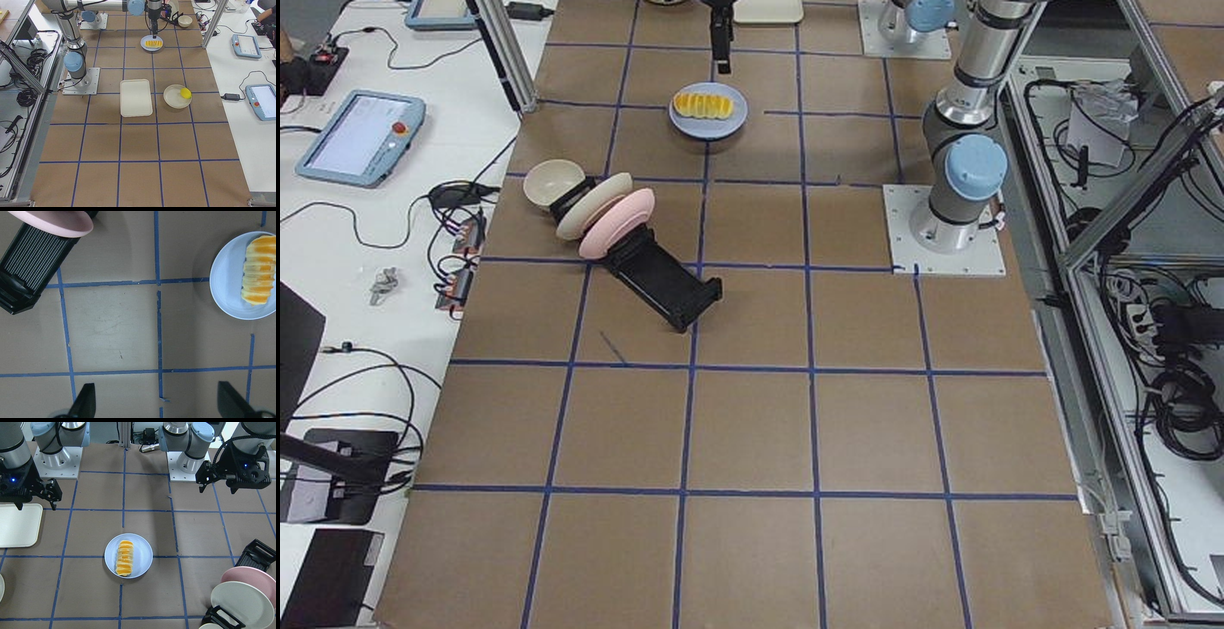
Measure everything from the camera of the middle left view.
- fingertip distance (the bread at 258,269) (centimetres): 40.2
